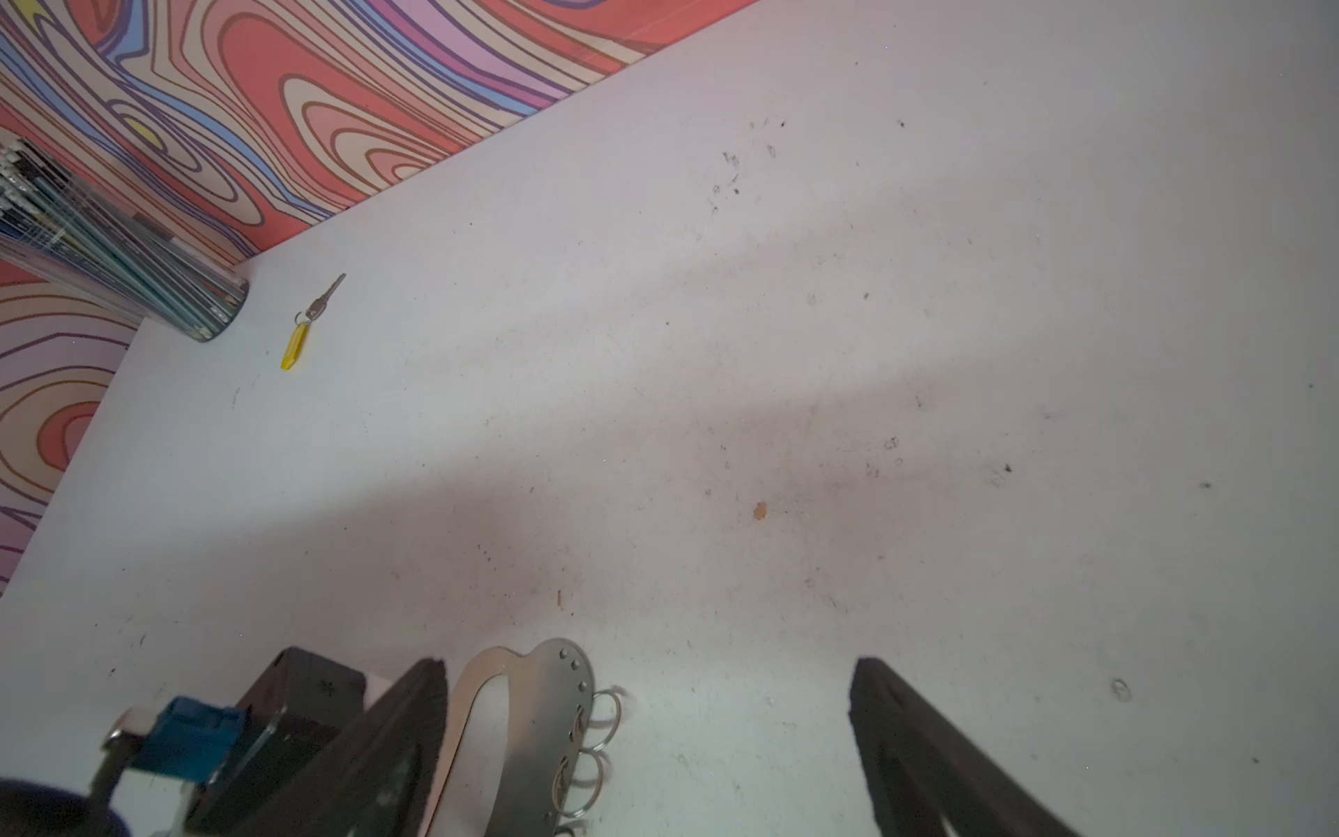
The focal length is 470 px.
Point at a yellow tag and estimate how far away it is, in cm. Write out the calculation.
Pixel: (300, 333)
Opposite edges: (287, 369), (304, 321)
Span in the image = √((304 − 287)² + (369 − 321)²) = 51 px
Real span ≈ 4.7 cm
Depth = focal length × real span / span in the image = 470 × 4.7 / 51 = 43.3 cm
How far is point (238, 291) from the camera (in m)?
0.53
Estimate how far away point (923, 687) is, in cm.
17.1
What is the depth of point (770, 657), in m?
0.19
